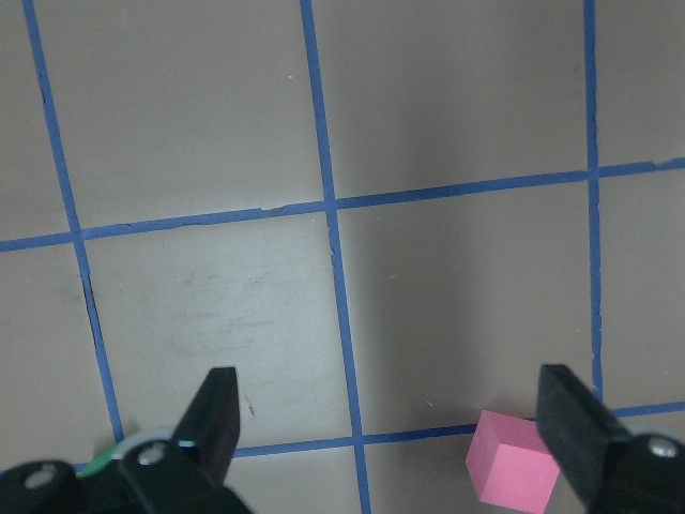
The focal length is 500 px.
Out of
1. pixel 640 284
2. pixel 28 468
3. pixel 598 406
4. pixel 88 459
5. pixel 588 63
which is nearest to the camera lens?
pixel 28 468

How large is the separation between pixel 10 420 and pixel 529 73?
0.594 m

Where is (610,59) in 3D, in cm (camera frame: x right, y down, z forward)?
(22.4, -16.9, 43.2)

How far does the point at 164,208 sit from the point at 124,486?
39.7 centimetres

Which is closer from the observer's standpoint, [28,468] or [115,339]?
[28,468]

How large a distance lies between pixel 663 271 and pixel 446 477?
28.9 cm

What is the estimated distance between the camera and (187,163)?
44.9 cm

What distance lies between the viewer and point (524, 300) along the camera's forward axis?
1.549 feet

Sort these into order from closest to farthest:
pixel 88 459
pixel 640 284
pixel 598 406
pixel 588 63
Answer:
pixel 598 406 < pixel 588 63 < pixel 640 284 < pixel 88 459

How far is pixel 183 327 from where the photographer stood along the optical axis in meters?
0.478

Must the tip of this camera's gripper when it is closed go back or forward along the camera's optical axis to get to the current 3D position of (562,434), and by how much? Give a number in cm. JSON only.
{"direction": "back", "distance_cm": 3.2}

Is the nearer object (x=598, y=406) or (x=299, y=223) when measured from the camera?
(x=598, y=406)

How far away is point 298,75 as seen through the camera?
1.428 feet

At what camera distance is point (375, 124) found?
1.453ft

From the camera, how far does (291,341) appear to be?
0.481m

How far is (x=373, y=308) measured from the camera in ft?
1.556

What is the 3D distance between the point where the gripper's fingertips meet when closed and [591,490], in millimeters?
68

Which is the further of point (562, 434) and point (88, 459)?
point (88, 459)

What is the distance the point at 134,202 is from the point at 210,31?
16.6cm

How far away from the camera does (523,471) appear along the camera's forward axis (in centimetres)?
43.5

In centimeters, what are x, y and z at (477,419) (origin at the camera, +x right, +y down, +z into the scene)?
(12.5, 16.2, 49.5)

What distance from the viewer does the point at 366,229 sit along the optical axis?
460 mm

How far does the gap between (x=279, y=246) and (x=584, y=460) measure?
1.224 ft

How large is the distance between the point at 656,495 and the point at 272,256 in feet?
1.326

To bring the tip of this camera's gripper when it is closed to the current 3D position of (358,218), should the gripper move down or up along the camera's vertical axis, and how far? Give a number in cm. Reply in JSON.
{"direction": "up", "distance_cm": 7.2}

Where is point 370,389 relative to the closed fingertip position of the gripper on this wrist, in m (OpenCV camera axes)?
(0.008, 0.092, 0.330)

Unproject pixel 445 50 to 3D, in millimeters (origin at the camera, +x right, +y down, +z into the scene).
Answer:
(81, -176, 431)
